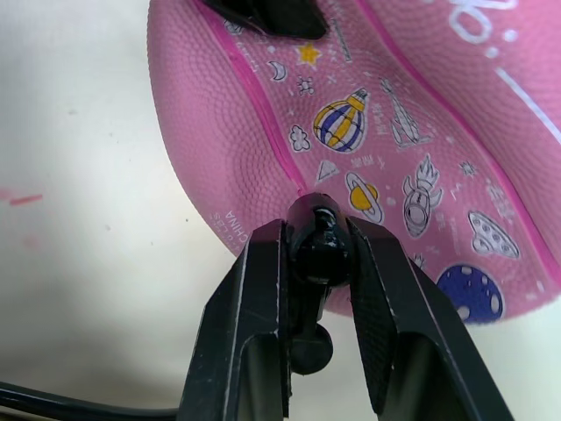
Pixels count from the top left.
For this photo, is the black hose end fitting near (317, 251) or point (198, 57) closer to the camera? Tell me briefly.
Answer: The black hose end fitting near (317, 251), it seems.
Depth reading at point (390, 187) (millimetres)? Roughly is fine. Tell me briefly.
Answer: Estimated at 119 mm.
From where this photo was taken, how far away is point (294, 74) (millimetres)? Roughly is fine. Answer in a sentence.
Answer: I'd say 117 mm.
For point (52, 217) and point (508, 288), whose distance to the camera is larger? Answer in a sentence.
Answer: Point (52, 217) lies farther out.
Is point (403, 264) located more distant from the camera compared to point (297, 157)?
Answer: No.
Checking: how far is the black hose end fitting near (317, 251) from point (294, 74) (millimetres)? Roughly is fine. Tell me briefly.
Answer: About 66 mm apart.
